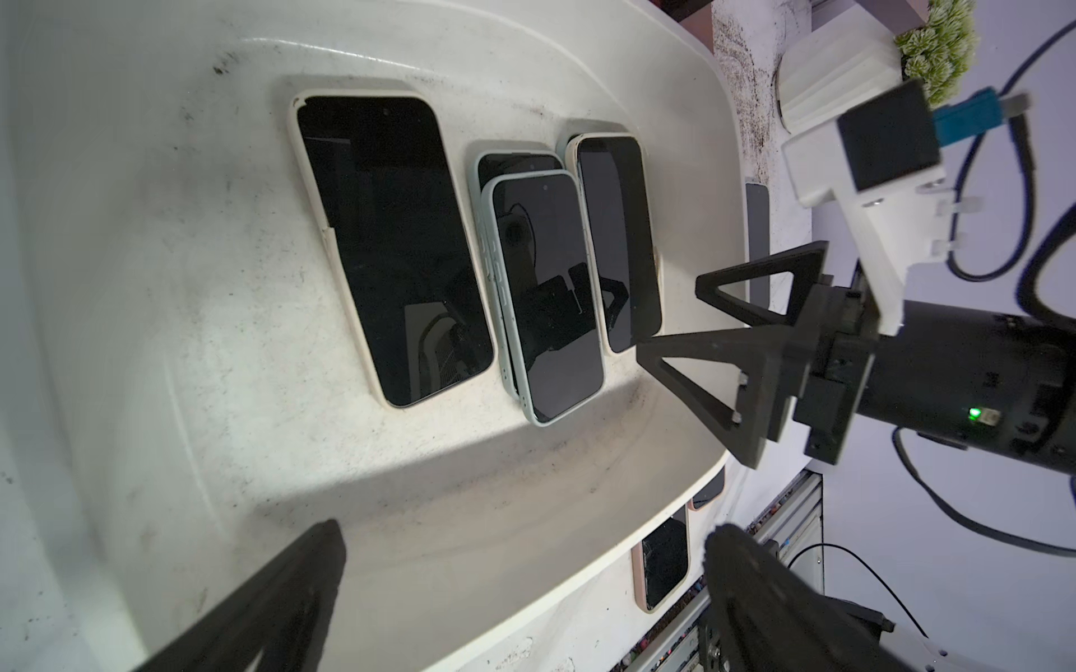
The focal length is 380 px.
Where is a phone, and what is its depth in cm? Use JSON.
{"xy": [367, 141], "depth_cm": 18.9}
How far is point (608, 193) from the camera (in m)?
0.290
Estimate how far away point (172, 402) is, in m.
0.150
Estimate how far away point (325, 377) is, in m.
0.190
